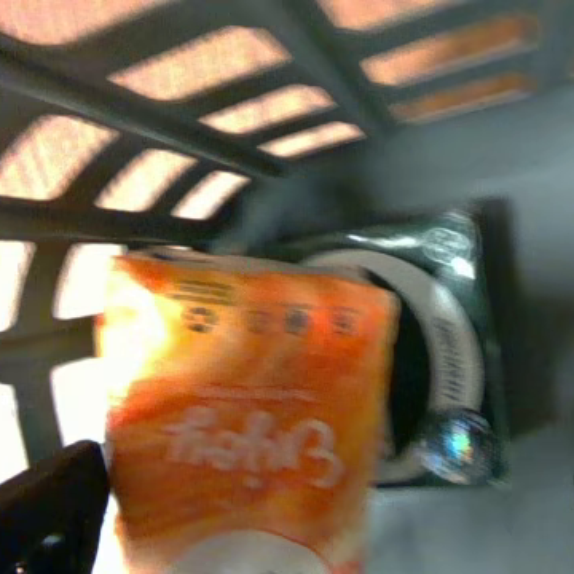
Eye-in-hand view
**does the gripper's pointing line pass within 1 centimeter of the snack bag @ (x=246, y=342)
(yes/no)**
no

